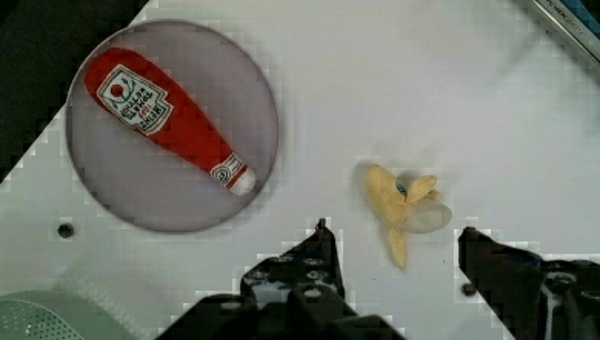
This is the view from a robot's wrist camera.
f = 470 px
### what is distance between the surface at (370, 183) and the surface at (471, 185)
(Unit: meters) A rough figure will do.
0.12

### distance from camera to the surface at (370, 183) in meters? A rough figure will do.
0.55

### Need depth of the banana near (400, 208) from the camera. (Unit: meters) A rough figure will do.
0.55

